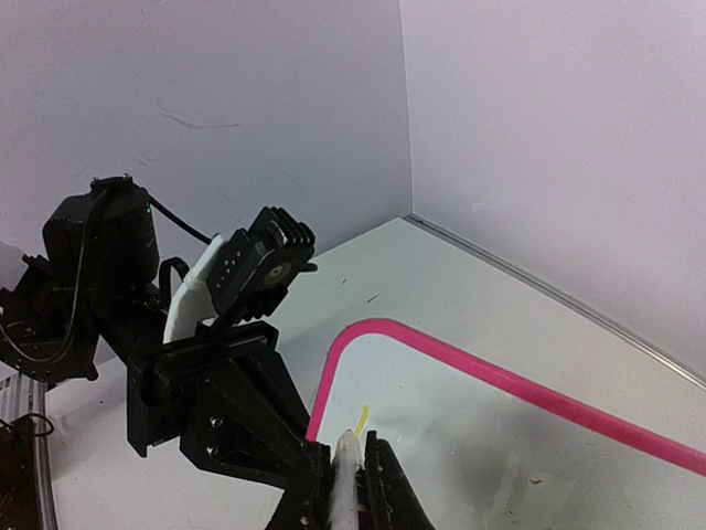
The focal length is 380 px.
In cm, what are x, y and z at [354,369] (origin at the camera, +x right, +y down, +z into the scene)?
(0.4, 4.2, 15.2)

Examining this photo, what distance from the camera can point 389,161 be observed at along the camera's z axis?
691mm

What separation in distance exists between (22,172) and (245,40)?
34.8cm

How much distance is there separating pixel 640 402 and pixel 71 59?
2.612 ft

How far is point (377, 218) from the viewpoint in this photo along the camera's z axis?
73.3 centimetres

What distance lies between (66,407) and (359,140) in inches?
24.96

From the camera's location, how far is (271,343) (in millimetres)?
235

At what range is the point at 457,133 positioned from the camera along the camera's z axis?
591 mm

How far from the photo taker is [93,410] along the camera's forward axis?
418 millimetres

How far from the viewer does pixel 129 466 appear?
13.76 inches

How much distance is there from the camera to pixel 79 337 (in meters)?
0.208

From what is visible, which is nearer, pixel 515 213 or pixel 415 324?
pixel 415 324

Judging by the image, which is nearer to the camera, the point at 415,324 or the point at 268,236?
the point at 268,236

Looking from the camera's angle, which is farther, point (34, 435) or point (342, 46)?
point (342, 46)

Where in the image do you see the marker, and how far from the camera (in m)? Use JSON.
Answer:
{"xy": [346, 480], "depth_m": 0.078}

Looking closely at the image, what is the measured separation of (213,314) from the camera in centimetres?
19.3

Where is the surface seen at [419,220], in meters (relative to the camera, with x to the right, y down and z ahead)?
(0.151, -0.091, 0.754)

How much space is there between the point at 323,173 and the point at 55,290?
1.576ft
